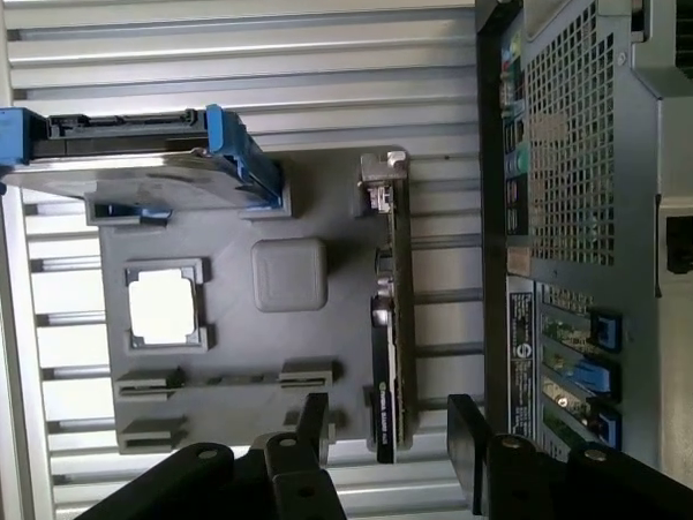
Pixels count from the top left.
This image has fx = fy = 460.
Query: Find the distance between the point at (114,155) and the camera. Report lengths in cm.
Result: 16.7 cm
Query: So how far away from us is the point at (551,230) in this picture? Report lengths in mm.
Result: 239 mm
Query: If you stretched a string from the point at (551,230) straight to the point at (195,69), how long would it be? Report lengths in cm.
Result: 25.9 cm
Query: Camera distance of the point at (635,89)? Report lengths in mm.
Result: 161 mm
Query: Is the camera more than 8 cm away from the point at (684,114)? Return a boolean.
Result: true
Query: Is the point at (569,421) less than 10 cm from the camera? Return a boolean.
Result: false
